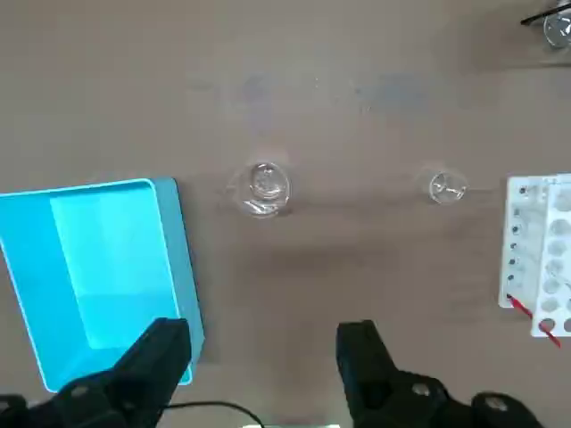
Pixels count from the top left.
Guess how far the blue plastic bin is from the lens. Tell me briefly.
The blue plastic bin sits about 23.7 inches away.
